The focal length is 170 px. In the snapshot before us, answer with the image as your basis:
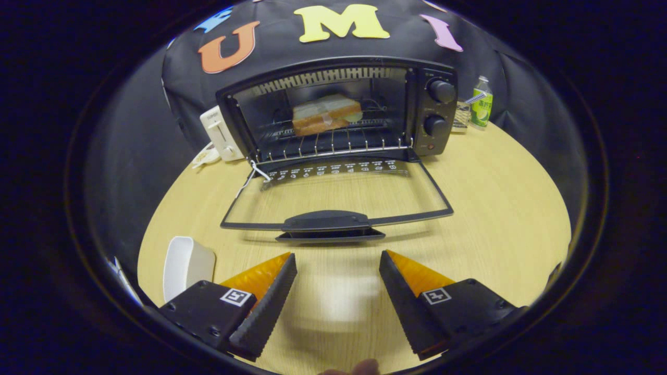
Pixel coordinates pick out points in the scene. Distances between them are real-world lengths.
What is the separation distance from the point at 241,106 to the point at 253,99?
3.4cm

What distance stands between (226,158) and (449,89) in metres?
0.453

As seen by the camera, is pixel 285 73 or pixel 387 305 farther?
pixel 285 73

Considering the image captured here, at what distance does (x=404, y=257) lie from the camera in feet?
0.406

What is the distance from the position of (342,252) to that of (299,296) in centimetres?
7.2

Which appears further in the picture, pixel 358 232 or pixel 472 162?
pixel 472 162

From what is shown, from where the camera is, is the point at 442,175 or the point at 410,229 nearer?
the point at 410,229

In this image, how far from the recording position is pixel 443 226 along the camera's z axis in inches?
6.72

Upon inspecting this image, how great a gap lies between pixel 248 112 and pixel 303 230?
0.707 ft

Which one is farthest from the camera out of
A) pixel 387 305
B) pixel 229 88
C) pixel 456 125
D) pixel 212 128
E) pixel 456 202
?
pixel 456 125

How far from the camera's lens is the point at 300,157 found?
0.269 meters

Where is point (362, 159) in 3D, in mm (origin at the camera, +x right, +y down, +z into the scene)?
(39, -56, 264)

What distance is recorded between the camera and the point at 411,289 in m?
0.077

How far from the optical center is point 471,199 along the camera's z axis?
0.192m

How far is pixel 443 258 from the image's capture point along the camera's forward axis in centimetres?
14.1

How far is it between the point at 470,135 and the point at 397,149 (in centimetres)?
31.9

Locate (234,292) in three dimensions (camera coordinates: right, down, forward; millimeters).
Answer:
(-58, 66, 61)

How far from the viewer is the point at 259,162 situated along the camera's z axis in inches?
10.20

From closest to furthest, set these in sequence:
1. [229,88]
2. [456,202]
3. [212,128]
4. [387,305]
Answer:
[387,305]
[229,88]
[456,202]
[212,128]

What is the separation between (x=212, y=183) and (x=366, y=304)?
38.5cm

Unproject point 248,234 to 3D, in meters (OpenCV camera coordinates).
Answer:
(-0.121, 0.069, 0.195)

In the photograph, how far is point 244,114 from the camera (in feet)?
0.644

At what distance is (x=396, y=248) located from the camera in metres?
0.163
